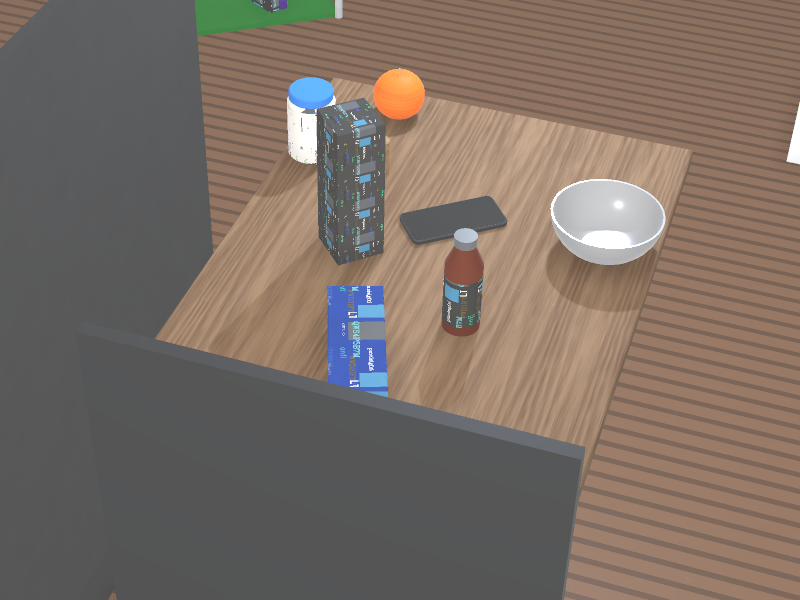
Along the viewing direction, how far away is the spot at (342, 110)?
~2.04 metres
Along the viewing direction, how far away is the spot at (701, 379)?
~3.19 metres
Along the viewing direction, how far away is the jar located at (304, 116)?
~2.25 metres
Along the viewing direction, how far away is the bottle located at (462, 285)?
~1.97 metres
